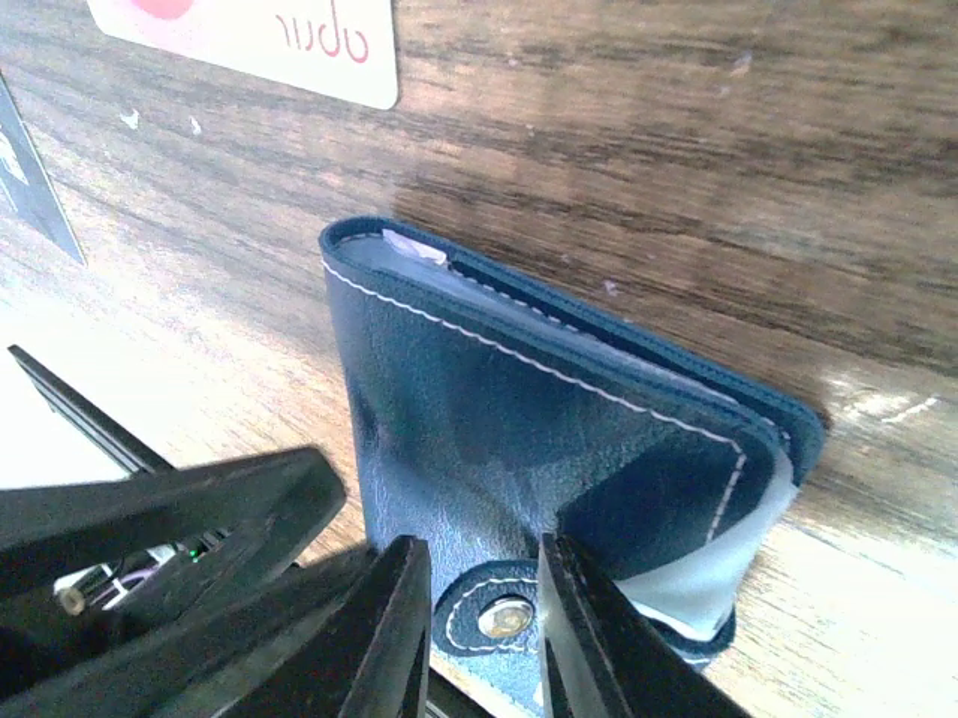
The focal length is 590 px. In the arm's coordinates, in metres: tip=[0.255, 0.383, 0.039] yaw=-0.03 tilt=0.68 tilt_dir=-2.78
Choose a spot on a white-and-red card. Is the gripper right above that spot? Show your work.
White-and-red card: pixel (331, 48)
Where the gripper would land: (511, 538)
Offset right in the picture: about -0.045 m
Offset up in the picture: about 0.068 m
Picture right, in the arm's axes = (cos(yaw), sin(yaw)) = (cos(-0.03), sin(-0.03)) = (1.000, -0.030)
Picture up, in the arm's axes = (-sin(yaw), cos(yaw)) = (0.030, 1.000)
Move = offset right * picture right + offset up * picture up = -0.045 * (1.000, -0.030) + 0.068 * (0.030, 1.000) = (-0.043, 0.069) m
Target = tip + move = (0.255, 0.383) + (-0.043, 0.069) = (0.212, 0.452) m
Length of the move = sqrt((-0.043)^2 + 0.069^2) = 0.081 m
Lined up (within 0.02 m)? 0.081 >= 0.02, so no
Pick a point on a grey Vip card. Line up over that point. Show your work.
Grey Vip card: pixel (24, 183)
Where the gripper would land: (511, 538)
Offset right in the picture: about -0.226 m
Offset up in the picture: about 0.004 m
Picture right, in the arm's axes = (cos(yaw), sin(yaw)) = (cos(-0.03), sin(-0.03)) = (1.000, -0.030)
Picture up, in the arm's axes = (-sin(yaw), cos(yaw)) = (0.030, 1.000)
Move = offset right * picture right + offset up * picture up = -0.226 * (1.000, -0.030) + 0.004 * (0.030, 1.000) = (-0.226, 0.011) m
Target = tip + move = (0.255, 0.383) + (-0.226, 0.011) = (0.029, 0.394) m
Length of the move = sqrt((-0.226)^2 + 0.011^2) = 0.226 m
Lined up before moving (within 0.02 m)? 0.226 >= 0.02, so no
